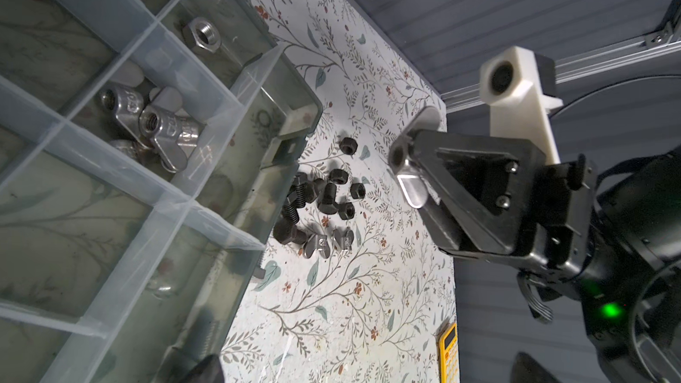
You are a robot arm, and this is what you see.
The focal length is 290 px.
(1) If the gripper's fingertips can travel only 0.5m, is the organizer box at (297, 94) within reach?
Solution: yes
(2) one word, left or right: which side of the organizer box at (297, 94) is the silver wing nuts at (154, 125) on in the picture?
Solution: left
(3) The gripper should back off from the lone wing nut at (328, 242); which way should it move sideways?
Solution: right
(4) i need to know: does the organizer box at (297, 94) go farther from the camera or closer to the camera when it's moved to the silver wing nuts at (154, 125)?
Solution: closer
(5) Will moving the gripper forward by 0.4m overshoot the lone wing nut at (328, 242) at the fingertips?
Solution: yes
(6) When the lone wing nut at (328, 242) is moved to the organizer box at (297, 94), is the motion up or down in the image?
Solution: up
